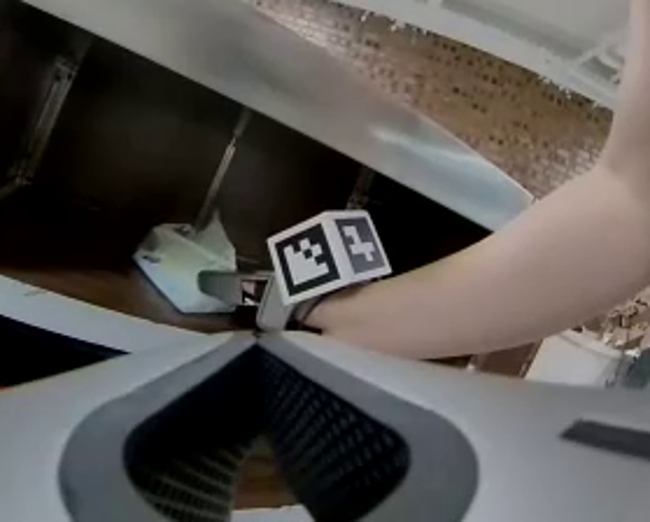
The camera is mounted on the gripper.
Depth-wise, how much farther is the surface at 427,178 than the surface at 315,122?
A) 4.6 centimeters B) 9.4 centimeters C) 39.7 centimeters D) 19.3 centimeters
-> B)
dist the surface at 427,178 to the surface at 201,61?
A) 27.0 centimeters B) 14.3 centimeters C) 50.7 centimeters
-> A)
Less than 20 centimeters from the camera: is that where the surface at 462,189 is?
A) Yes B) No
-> B)
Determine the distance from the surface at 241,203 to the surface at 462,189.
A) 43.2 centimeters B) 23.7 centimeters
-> A)
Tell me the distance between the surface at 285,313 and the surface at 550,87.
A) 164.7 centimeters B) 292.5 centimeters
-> B)
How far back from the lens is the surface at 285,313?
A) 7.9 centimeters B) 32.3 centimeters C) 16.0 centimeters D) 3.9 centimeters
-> B)
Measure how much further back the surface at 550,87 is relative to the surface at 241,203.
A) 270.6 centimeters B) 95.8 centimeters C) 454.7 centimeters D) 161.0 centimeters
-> D)
